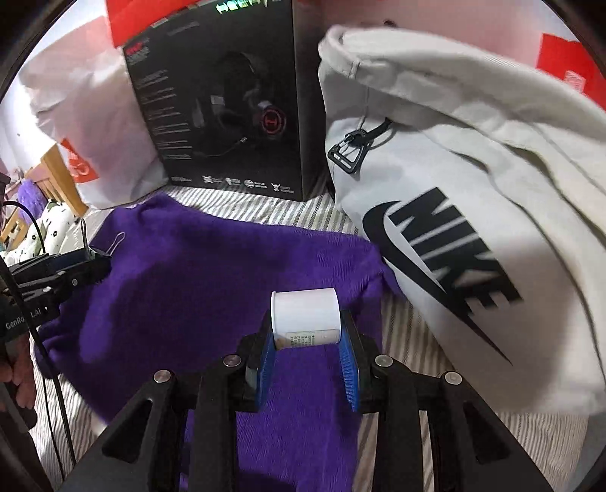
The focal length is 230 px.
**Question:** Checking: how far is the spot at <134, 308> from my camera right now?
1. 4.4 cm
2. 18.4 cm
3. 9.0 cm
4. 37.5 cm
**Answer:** 2.

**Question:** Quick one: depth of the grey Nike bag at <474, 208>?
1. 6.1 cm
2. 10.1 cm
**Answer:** 2.

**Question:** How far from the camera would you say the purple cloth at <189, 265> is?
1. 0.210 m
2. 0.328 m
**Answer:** 1.

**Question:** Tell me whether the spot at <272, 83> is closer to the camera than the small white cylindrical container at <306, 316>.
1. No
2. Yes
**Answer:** 1.

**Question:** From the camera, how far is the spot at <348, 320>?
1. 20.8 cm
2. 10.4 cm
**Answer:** 2.

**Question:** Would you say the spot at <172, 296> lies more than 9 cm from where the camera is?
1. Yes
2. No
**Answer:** 1.

